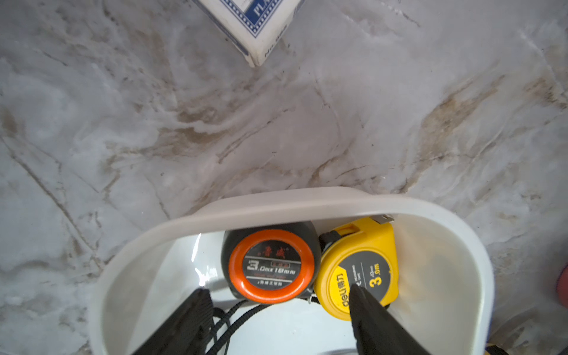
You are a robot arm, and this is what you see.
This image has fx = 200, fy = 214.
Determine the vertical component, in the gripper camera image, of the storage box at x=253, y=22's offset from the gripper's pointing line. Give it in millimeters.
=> 110 millimeters up
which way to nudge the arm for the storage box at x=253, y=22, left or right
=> left
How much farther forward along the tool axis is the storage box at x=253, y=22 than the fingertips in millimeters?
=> approximately 55 millimeters
